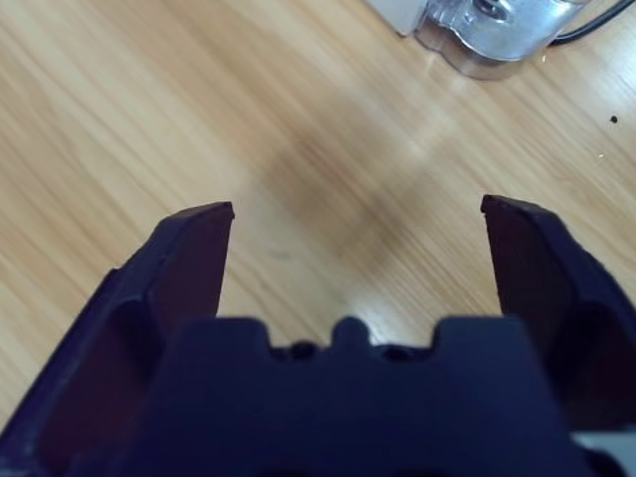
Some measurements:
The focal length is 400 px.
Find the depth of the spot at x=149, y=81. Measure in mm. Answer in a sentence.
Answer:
The estimated depth of the spot at x=149, y=81 from the camera is 247 millimeters.
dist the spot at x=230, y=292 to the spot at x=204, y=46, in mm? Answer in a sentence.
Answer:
The real-world distance between the spot at x=230, y=292 and the spot at x=204, y=46 is approximately 152 millimeters.
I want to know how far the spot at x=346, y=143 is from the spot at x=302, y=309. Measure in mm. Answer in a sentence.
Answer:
From the spot at x=346, y=143 to the spot at x=302, y=309 it is 104 millimeters.
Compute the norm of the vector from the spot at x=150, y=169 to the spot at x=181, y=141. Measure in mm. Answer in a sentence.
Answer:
The direct distance between the spot at x=150, y=169 and the spot at x=181, y=141 works out to 24 millimeters.
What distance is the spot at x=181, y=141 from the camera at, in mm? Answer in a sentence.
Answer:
The range from the camera to the spot at x=181, y=141 is 244 millimeters.
